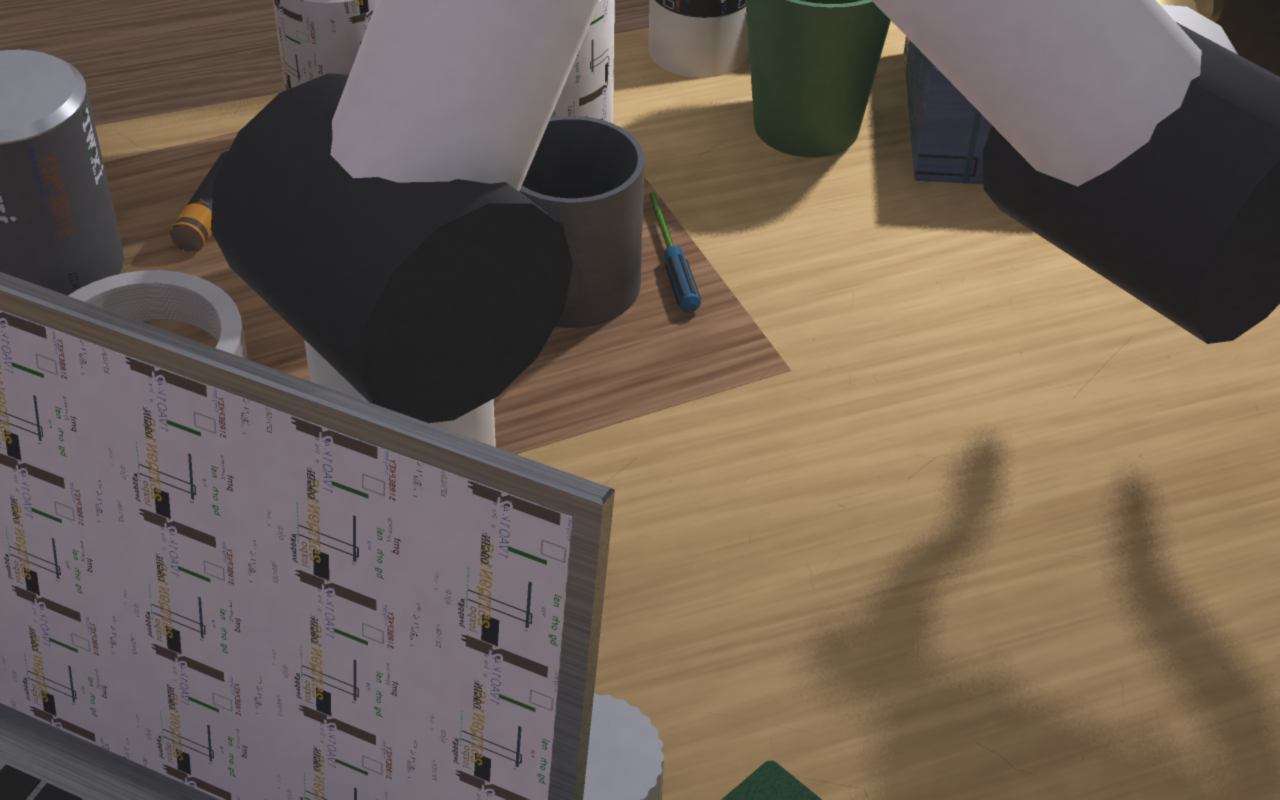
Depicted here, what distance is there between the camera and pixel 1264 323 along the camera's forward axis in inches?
35.38

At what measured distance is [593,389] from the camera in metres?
0.853

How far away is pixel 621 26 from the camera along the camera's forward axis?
2.458 metres

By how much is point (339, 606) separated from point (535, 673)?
7.0 cm

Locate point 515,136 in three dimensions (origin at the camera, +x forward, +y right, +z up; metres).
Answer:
(0.589, -0.041, 0.086)

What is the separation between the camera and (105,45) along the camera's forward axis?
2395 mm

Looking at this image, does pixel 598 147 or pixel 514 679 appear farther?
pixel 598 147

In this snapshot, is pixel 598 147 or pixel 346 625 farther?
pixel 598 147

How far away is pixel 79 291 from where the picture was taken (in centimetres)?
85.9

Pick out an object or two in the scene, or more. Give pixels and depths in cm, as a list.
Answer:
- mug [593,221]: 84.1 cm

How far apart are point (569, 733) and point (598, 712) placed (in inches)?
4.68

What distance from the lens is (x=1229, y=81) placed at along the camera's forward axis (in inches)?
23.29

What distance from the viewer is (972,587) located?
2.524 ft

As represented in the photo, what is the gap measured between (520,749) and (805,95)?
48.7 centimetres

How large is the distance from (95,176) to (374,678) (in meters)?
0.373

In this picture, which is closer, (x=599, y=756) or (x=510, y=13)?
(x=510, y=13)

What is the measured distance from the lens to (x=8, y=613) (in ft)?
2.154

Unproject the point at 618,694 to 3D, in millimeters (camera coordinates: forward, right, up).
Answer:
(724, -9, -118)
